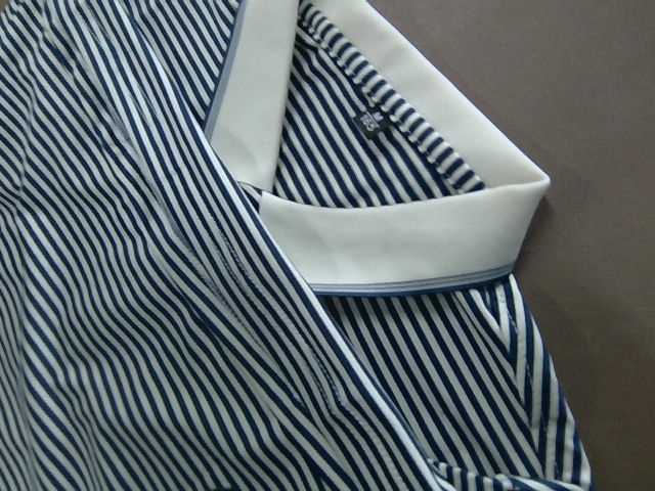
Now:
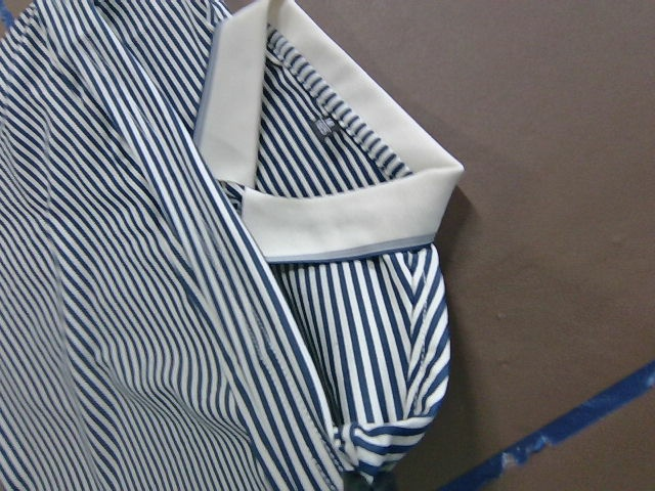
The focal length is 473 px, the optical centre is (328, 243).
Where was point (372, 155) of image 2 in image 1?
moved
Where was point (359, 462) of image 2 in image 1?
out of view
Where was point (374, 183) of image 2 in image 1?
moved
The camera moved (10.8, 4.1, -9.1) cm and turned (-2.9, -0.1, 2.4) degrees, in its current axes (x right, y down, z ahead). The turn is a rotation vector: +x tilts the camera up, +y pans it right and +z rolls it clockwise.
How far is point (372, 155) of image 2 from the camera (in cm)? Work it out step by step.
Same point in image 1: it moved, so can't triangulate
Depth by eye ≈ 22.5 cm
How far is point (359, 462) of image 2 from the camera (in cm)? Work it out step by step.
Same point in image 1: out of view, so can't triangulate
Depth by eye ≈ 16.7 cm
